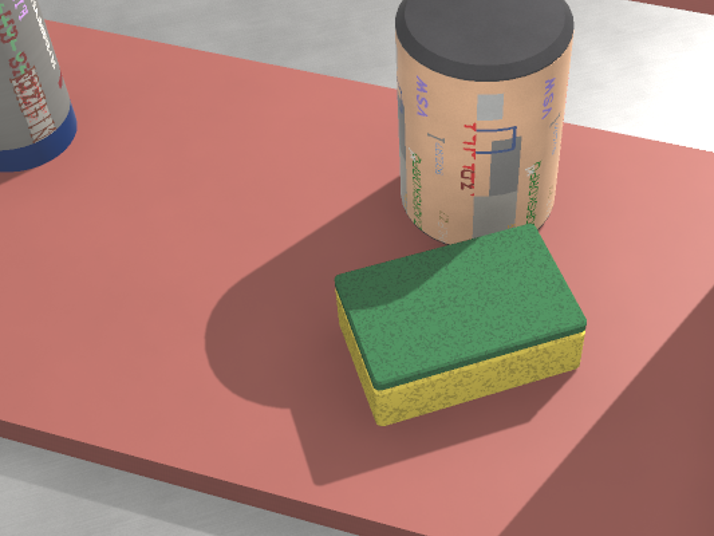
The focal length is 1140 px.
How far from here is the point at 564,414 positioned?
46.7 centimetres

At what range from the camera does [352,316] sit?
0.464m

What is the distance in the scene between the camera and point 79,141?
588mm

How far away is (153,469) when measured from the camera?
0.471m

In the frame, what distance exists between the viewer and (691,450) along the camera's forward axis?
452 mm

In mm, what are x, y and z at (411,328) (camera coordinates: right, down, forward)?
(22, 25, 459)

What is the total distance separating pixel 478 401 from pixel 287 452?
0.082 m

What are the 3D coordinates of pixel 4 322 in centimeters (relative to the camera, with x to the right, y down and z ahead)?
(-15.5, 2.4, 51.5)

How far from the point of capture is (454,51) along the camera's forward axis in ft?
1.475

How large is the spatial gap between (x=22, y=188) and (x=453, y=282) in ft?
0.752

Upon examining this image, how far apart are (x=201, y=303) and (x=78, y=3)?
0.263m

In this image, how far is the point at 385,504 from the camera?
446mm

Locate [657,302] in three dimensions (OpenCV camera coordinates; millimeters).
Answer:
(134, 15, 502)

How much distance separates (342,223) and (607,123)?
0.532ft

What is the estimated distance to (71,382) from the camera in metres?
0.492

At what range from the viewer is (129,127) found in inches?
23.34
